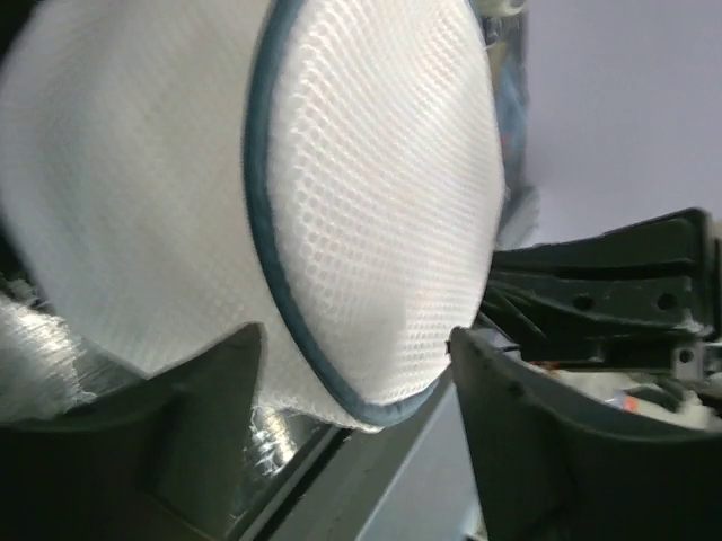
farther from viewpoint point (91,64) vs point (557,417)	point (91,64)
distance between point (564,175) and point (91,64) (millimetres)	761
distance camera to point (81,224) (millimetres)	156
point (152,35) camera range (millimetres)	138
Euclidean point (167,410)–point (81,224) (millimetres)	112
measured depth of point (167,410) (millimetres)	76
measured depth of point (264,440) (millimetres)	305
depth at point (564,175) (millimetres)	756
